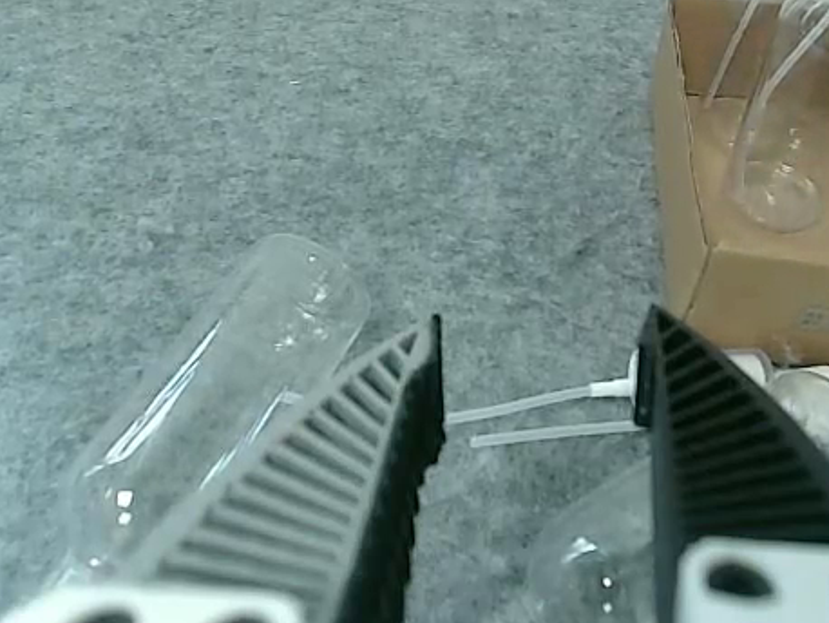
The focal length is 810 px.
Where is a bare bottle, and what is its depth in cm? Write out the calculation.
Location: (228, 375)
Opposite edges: (64, 556), (339, 258)
Apparent size = sqrt((339 - 64)**2 + (556 - 258)**2) = 405 px
Real size ~ 11.7 cm
Distance from the camera = focal length * real size / apparent size = 810 * 11.7 / 405 = 23.4 cm
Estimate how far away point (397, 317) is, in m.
0.27
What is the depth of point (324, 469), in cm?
9.2
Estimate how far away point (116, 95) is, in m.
0.34
